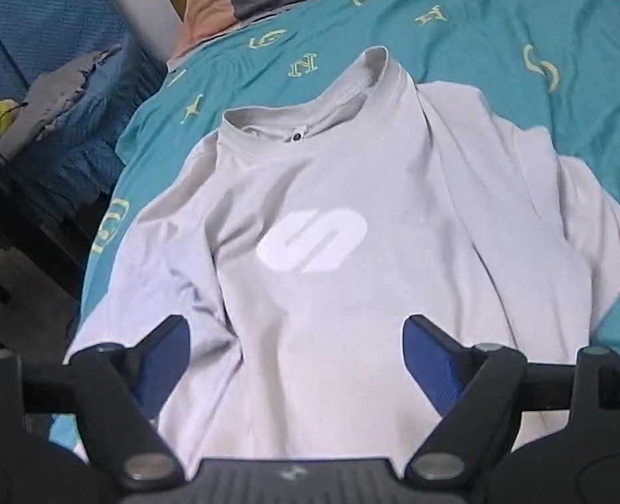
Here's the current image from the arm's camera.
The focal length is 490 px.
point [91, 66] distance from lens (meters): 1.10
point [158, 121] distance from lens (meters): 0.74
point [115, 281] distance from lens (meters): 0.47
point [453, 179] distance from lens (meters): 0.39
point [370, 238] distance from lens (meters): 0.40
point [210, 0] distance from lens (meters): 0.90
